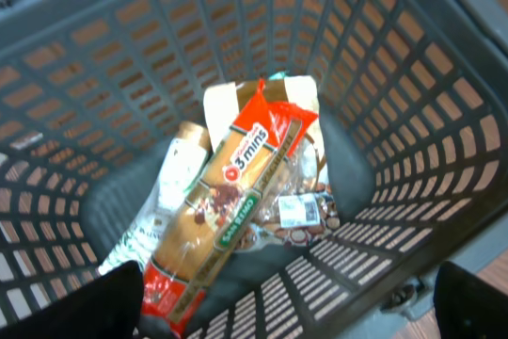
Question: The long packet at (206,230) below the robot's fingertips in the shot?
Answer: No.

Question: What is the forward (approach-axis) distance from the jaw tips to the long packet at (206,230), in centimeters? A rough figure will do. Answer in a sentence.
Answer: To be level with the long packet at (206,230), the gripper must still advance 21 cm.

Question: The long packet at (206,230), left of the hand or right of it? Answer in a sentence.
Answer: Relative to my fingers, the long packet at (206,230) is on my left.

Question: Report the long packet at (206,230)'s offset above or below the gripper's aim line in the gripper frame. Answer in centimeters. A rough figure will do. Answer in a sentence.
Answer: The TCP, moving up or down in the end effector's frame to center on the long packet at (206,230), needs to go 14 cm down.

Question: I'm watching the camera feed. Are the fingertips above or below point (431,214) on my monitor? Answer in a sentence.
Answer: In the picture, the fingertips are below point (431,214).

